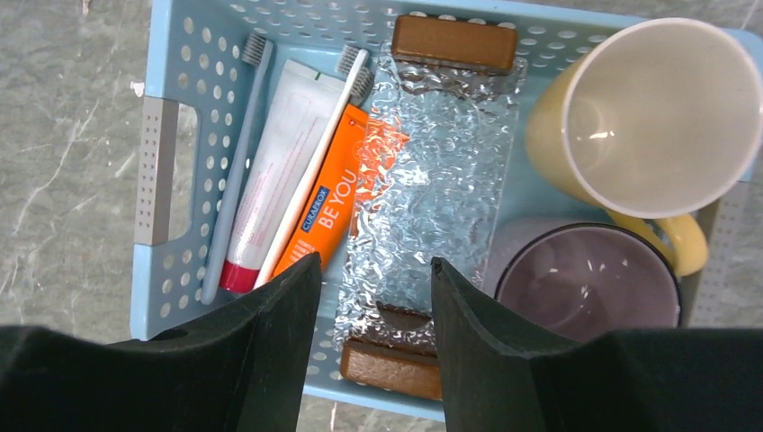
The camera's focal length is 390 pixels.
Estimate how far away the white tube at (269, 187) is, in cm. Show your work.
True size ≈ 16.0 cm
Edge pixels: (228, 290), (316, 71)
Size in the image = √((316 - 228)² + (290 - 71)²) = 236 px
Depth = focal length × true size / size in the image = 390 × 16.0 / 236 = 26.4 cm
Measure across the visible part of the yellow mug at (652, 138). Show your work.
True size ≈ 8.3 cm
Edge pixels: (603, 207), (728, 34)
Size in the image = √((728 - 603)² + (207 - 34)²) = 213 px
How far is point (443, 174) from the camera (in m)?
0.20
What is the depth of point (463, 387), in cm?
7.9
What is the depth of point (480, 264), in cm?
20.4
